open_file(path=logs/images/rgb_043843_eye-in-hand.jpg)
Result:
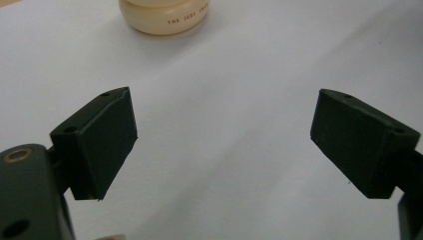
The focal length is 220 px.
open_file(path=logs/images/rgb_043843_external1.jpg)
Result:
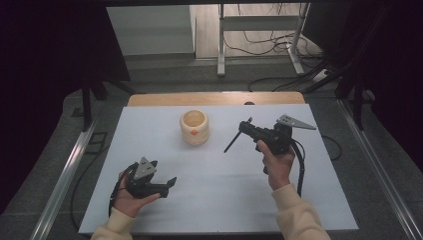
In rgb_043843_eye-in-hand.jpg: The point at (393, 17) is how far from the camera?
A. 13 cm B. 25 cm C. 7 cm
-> B. 25 cm
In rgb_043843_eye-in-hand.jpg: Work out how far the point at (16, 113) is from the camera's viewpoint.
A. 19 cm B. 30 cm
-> A. 19 cm
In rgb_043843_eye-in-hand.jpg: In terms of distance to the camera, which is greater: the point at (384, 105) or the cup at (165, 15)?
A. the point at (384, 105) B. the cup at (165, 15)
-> B. the cup at (165, 15)
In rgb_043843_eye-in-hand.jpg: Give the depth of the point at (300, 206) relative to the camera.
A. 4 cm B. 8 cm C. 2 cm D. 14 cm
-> D. 14 cm
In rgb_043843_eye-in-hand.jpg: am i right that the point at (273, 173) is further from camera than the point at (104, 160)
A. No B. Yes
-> B. Yes
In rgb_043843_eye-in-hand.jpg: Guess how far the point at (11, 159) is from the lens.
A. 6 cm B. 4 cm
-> A. 6 cm
